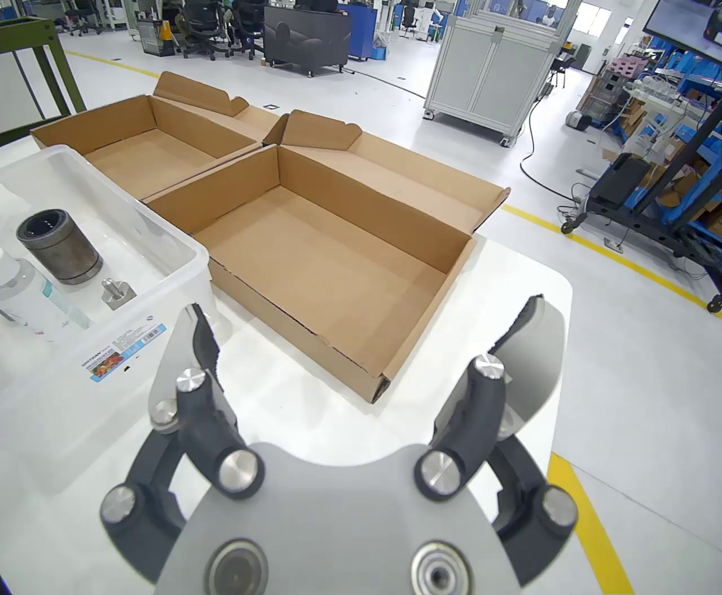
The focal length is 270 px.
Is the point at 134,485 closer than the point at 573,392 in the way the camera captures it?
Yes

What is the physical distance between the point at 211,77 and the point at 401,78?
2460 millimetres

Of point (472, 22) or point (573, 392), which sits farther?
point (472, 22)

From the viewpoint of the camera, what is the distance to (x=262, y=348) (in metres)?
0.272

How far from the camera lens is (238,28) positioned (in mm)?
3474

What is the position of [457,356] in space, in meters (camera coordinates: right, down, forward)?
(0.119, 0.077, 0.292)

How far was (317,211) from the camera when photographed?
419 mm

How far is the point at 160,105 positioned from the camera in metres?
0.491

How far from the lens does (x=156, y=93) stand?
50.1 centimetres

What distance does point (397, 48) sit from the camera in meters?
4.984

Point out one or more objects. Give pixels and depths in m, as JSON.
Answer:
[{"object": "bolt", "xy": [117, 293], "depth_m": 0.246}, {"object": "bearing", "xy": [60, 244], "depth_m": 0.261}]

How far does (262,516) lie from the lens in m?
0.050

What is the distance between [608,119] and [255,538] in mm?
5469

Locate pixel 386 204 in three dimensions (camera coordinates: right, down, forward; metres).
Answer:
(0.050, -0.112, 0.361)

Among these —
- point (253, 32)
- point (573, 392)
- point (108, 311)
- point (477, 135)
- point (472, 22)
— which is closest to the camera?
point (108, 311)

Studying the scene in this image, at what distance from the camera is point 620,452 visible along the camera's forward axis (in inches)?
33.14

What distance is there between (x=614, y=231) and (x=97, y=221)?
2602 mm

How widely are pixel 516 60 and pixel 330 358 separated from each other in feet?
9.739
